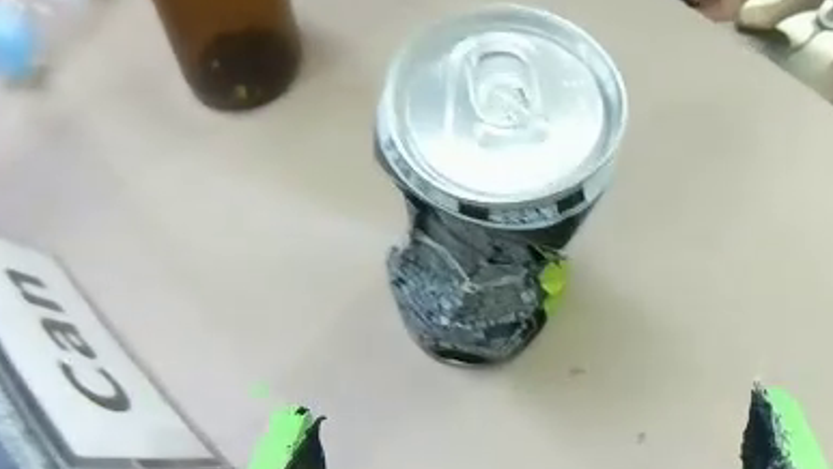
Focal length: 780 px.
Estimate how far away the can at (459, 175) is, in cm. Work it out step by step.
True size ≈ 4.9 cm
Edge pixels: (377, 150), (585, 214)
Apparent size = sqrt((585 - 377)^2 + (214 - 150)^2) = 218 px
Depth = focal length * true size / apparent size = 780 * 4.9 / 218 = 17.5 cm
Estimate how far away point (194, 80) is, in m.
0.305
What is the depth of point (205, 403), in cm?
25.9
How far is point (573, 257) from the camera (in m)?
0.297
